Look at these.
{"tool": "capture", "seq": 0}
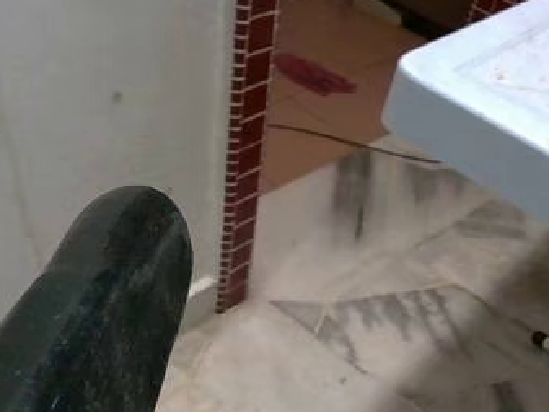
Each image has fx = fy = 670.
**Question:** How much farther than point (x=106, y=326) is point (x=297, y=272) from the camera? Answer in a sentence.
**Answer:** Point (x=297, y=272) is farther from the camera than point (x=106, y=326) by 113 centimeters.

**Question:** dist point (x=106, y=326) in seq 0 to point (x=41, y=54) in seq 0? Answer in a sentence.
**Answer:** Measured point to point, point (x=106, y=326) in seq 0 and point (x=41, y=54) in seq 0 are 66 centimeters apart.

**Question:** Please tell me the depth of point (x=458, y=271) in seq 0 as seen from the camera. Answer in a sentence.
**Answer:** Point (x=458, y=271) in seq 0 has a depth from the camera of 126 centimeters.

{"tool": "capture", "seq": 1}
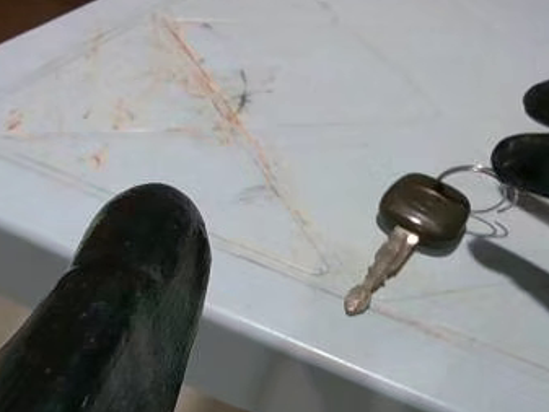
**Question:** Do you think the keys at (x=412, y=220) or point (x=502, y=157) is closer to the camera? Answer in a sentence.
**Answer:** Between the keys at (x=412, y=220) and point (x=502, y=157), the lens is nearest to point (x=502, y=157).

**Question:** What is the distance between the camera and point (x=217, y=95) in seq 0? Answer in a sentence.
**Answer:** Point (x=217, y=95) in seq 0 lies at roughly 87 centimeters from the camera.

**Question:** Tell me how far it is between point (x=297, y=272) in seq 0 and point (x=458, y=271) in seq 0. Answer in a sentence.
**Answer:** The 3D distance between point (x=297, y=272) in seq 0 and point (x=458, y=271) in seq 0 comes to 32 centimeters.

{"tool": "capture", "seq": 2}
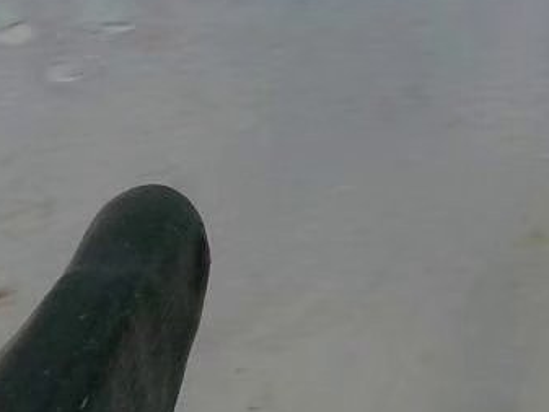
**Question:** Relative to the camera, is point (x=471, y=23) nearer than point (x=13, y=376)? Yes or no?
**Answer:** No.

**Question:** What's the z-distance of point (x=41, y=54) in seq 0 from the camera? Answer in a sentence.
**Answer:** Point (x=41, y=54) in seq 0 is at a depth of 67 centimeters.

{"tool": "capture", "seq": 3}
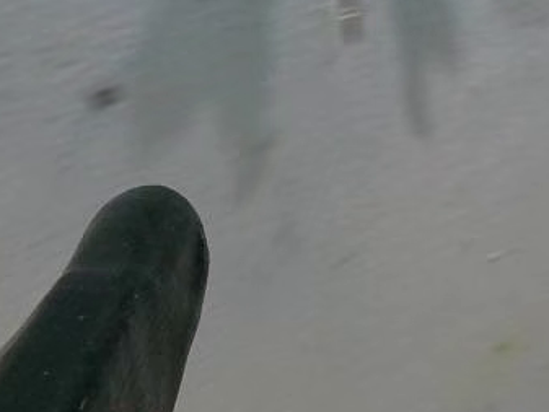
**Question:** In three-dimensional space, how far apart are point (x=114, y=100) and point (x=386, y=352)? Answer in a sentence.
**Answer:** The straight-line distance between point (x=114, y=100) and point (x=386, y=352) is 17 centimeters.

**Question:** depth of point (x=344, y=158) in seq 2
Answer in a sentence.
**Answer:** Point (x=344, y=158) in seq 2 appears at a camera distance of 37 centimeters.

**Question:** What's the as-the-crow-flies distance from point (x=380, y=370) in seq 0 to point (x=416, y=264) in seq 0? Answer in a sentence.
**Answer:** The segment joining point (x=380, y=370) in seq 0 and point (x=416, y=264) in seq 0 has a length of 27 centimeters.

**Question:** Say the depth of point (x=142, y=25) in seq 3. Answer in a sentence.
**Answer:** The depth of point (x=142, y=25) in seq 3 is 20 centimeters.

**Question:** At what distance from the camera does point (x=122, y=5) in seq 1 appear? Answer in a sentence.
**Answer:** Point (x=122, y=5) in seq 1 sits 38 centimeters from the camera.

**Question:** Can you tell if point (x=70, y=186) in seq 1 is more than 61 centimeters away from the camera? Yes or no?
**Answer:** No.

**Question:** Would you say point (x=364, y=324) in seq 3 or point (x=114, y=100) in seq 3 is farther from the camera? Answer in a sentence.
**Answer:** Of point (x=364, y=324) in seq 3 and point (x=114, y=100) in seq 3, the camera is farther from point (x=364, y=324) in seq 3.

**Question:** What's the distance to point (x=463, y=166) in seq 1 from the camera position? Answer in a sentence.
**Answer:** From the lens, point (x=463, y=166) in seq 1 is about 30 centimeters away.

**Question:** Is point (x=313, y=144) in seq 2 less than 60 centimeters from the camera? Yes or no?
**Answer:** Yes.

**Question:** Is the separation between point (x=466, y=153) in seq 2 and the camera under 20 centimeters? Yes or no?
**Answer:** No.

